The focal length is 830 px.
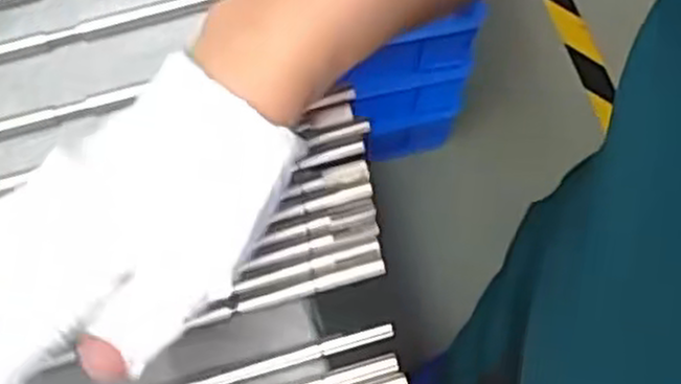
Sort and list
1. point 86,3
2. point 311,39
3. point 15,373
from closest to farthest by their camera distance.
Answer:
point 15,373, point 311,39, point 86,3

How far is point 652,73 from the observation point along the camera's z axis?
0.224 m

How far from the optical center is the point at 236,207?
273 millimetres

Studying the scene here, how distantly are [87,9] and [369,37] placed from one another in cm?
14.1

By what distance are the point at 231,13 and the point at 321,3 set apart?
0.032 m

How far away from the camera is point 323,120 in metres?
0.347

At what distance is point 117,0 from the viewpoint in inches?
14.59

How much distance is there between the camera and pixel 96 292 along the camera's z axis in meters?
0.260

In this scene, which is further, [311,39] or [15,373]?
[311,39]

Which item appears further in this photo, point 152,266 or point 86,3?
point 86,3

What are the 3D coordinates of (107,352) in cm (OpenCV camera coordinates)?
(-6.9, 4.7, 24.1)

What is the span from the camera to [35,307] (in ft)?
0.861

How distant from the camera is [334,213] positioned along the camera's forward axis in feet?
1.091

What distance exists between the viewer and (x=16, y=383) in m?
0.246

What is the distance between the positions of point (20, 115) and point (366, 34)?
0.154 metres

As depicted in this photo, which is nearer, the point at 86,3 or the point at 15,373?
the point at 15,373

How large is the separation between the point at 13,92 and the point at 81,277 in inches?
5.03

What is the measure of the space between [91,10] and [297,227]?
0.136 m

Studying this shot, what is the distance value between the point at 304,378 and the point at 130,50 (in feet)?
0.531

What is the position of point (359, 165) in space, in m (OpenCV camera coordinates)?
(0.008, -0.010, 0.340)

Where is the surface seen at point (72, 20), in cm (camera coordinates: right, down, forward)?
(-11.7, -7.4, 36.6)

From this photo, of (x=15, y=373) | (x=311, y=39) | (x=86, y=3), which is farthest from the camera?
(x=86, y=3)

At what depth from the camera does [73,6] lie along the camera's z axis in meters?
0.370
